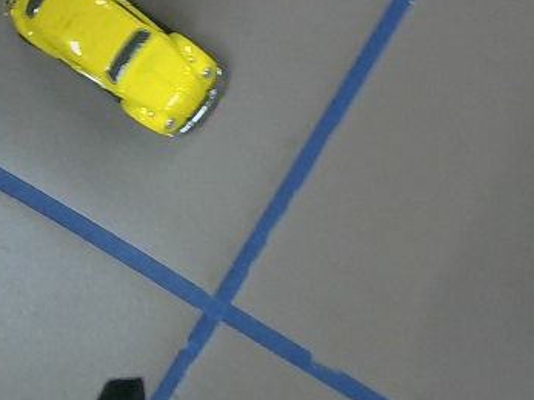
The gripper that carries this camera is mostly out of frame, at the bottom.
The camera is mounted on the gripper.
**Which direction and how far sideways to align the fingertips with the car at column 65, row 10 (millimetres)? Format: JSON Count right as positive.**
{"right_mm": -128}

**remaining TCP advance to the car at column 65, row 10 (millimetres)? Format: JSON**
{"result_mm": 190}

